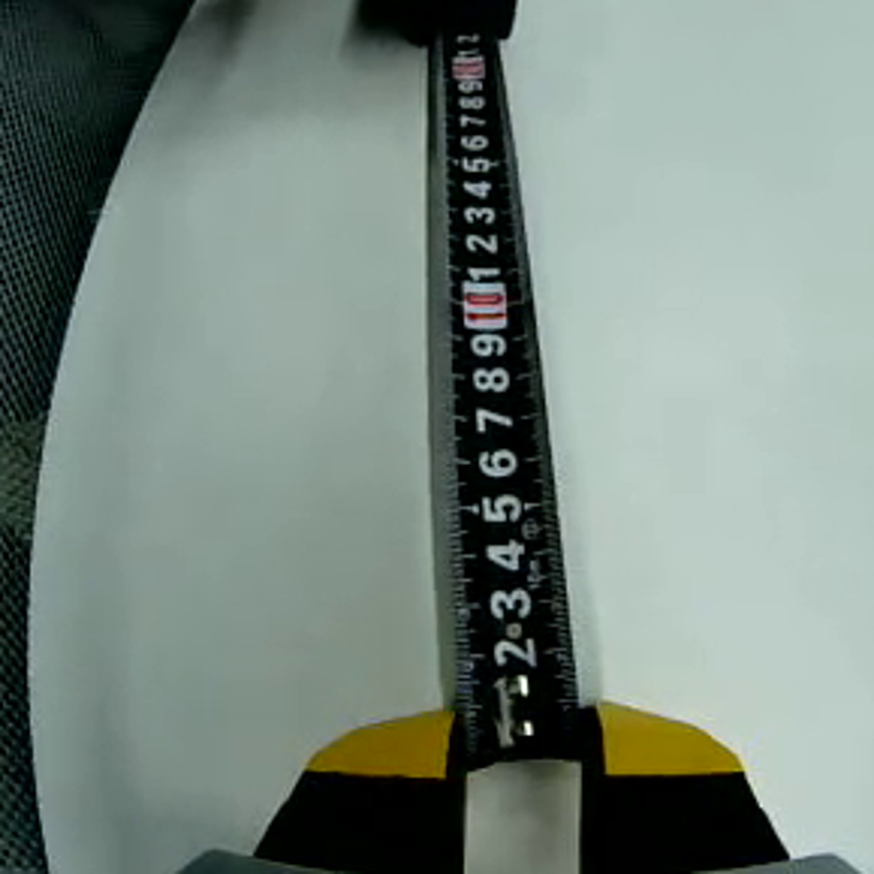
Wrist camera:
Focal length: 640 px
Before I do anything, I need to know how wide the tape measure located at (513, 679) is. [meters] around 0.023 m
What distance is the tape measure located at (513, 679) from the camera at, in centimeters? around 10.9 cm
